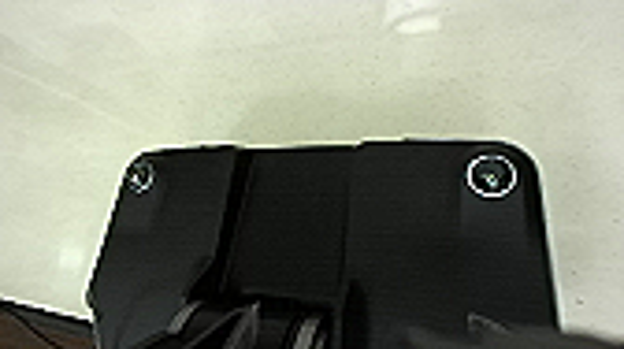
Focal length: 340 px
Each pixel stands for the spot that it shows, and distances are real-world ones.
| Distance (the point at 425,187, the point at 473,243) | 9 cm. |
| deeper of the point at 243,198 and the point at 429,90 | The point at 429,90. |
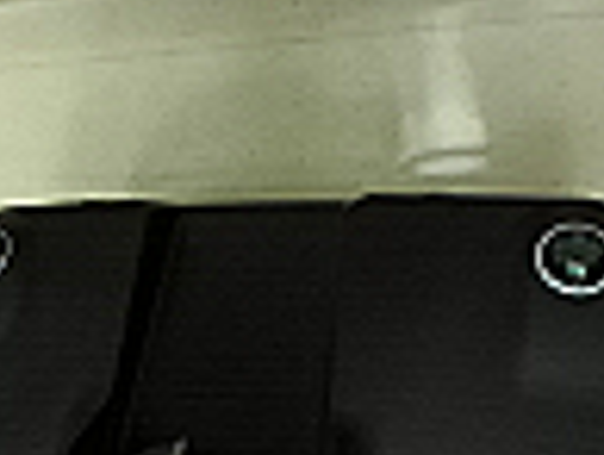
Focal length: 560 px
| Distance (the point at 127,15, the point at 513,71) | 64 cm. |
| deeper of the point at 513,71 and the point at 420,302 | The point at 513,71. |
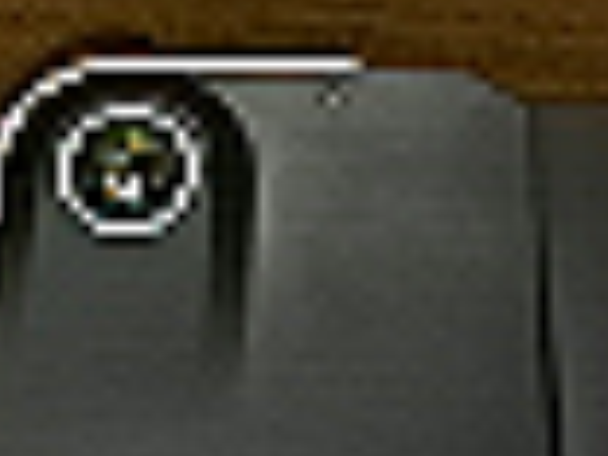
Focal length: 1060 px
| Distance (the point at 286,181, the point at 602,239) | 16 cm. |
